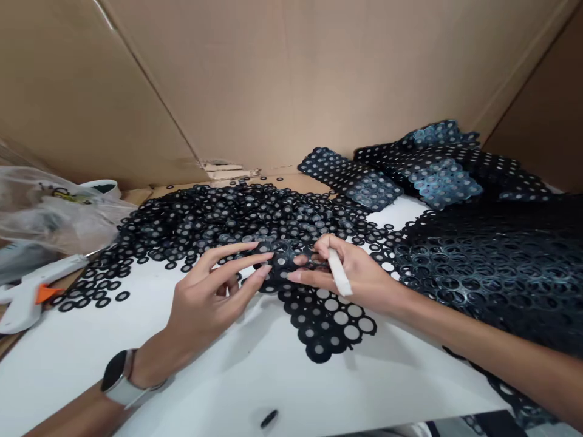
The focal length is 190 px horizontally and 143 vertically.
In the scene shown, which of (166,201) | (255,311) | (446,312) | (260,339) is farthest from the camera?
(166,201)

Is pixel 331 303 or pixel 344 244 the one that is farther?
pixel 331 303

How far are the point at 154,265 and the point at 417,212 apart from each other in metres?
0.535

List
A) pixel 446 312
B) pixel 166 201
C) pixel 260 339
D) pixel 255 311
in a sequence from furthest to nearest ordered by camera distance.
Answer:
pixel 166 201 > pixel 255 311 > pixel 260 339 > pixel 446 312

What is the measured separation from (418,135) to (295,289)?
561 millimetres

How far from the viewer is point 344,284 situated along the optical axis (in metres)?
0.195

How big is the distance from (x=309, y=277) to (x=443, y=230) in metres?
0.283

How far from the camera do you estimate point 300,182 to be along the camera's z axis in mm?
520

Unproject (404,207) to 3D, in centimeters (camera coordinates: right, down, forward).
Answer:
(25.2, -3.3, 42.4)

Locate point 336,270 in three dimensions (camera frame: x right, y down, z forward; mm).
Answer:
(51, 77, 218)

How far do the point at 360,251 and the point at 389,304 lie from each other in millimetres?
74

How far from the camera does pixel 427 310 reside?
0.190 m

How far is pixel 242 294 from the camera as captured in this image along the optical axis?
0.724 feet

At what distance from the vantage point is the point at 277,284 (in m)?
0.253

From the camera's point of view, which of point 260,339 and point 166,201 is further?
point 166,201

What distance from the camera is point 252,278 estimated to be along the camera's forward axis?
0.756 feet

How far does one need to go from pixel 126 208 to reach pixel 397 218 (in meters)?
0.597

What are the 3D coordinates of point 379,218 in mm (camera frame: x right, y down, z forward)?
(186, 0, 401)

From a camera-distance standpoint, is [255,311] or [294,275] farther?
[255,311]

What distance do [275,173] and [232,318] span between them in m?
0.463

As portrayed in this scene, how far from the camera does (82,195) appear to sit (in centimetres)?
43.0

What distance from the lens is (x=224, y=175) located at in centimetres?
58.9

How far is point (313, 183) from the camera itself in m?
0.517
